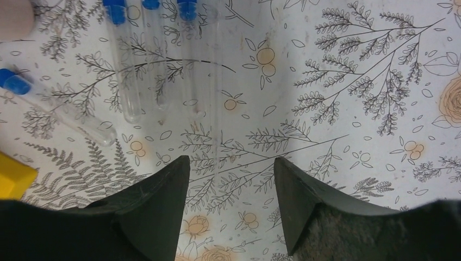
Would the tube at 36,94 be on the left or right hand side of a person facing the camera head-on?
=> Right.
Would a small rightward step of the gripper, as seen by the wrist camera, shrink its side-to-side gap to the tube at 36,94?
=> No.
Camera's-eye view: which sideways move, right or left, would carry the gripper clear of the blue cap at 18,86?
=> Right.
